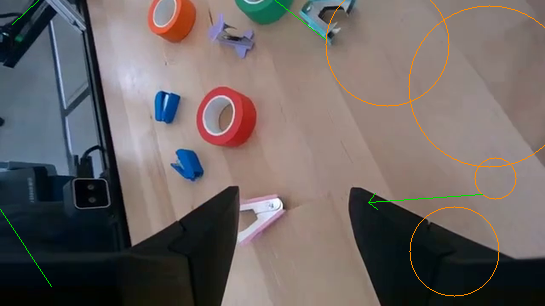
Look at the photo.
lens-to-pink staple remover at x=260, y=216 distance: 26.4 centimetres
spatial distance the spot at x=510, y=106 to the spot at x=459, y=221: 8.8 centimetres
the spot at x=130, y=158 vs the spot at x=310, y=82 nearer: the spot at x=310, y=82
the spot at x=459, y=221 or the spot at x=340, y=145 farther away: the spot at x=340, y=145
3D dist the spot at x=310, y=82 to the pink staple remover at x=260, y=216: 13.9 centimetres
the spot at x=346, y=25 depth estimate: 25.8 centimetres
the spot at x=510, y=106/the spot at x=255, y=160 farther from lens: the spot at x=255, y=160
